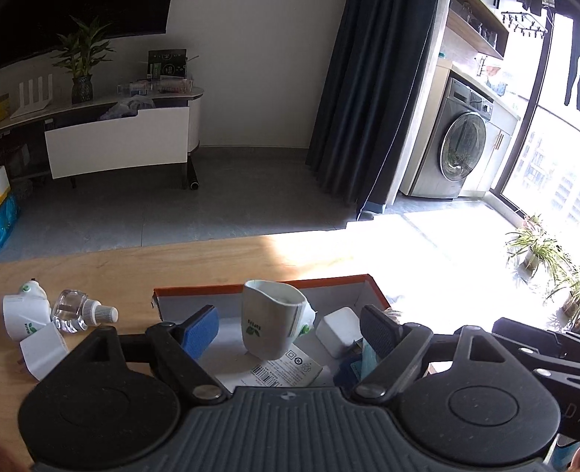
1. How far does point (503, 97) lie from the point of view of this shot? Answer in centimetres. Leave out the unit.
170
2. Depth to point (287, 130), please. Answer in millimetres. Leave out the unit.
1536
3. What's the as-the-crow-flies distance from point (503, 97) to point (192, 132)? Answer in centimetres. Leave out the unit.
256
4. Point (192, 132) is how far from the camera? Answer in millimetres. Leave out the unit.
1029
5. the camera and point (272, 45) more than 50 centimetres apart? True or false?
True.
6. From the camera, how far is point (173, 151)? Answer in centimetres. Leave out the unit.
96
